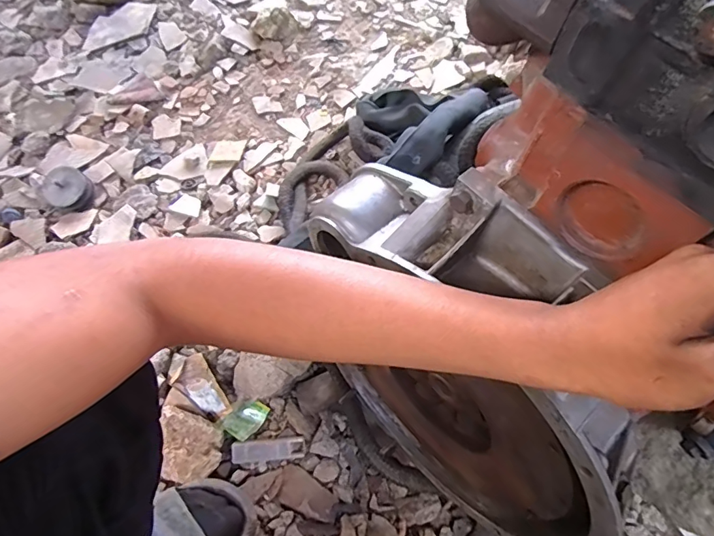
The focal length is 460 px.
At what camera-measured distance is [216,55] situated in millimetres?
948

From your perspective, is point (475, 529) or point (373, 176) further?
point (475, 529)

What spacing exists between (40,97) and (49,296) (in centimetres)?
85.8

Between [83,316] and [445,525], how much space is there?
0.56m

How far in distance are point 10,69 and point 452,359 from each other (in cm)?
108.9

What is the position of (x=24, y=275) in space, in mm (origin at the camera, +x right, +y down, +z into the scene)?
(-170, 4, 235)

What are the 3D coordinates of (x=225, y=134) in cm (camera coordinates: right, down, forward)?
(-25.6, -25.8, 89.1)

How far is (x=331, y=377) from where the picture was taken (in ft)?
2.14

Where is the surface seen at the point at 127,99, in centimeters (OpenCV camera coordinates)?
(-45.2, -33.2, 90.4)

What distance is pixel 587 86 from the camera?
0.816ft

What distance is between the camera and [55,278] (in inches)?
9.45

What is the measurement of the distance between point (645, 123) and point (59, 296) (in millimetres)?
314

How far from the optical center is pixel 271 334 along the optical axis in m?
0.27

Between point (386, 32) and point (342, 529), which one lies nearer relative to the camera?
point (342, 529)

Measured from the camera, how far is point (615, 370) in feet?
0.71

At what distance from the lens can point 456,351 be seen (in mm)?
247

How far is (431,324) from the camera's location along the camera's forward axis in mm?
248

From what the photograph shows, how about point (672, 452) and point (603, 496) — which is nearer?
point (603, 496)

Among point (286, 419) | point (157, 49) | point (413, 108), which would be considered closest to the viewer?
point (286, 419)

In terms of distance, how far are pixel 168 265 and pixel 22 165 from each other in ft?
2.54

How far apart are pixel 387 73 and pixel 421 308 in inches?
32.08

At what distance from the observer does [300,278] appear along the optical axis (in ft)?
0.87

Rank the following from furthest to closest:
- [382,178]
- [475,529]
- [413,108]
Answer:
[413,108]
[475,529]
[382,178]
